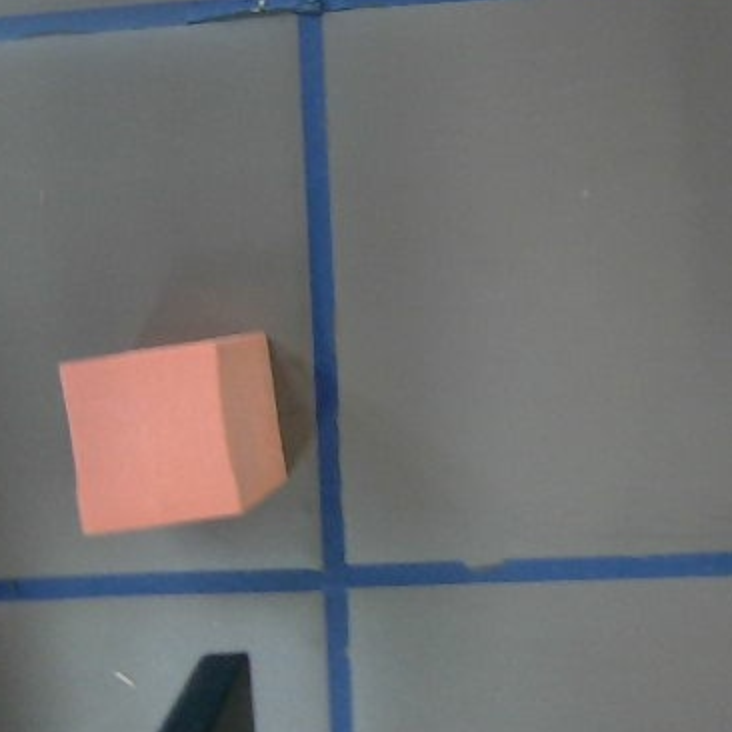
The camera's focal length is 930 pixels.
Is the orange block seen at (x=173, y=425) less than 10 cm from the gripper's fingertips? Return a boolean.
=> False
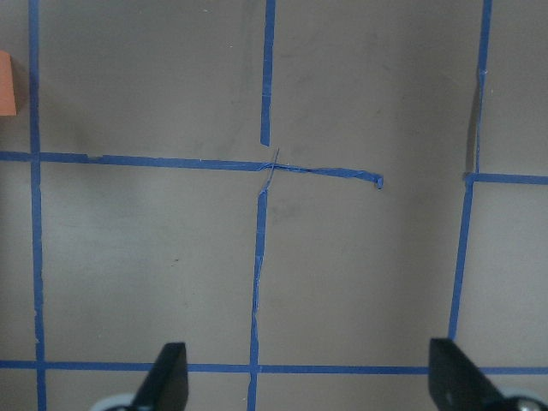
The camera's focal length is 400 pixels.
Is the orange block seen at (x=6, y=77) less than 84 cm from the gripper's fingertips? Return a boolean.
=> True
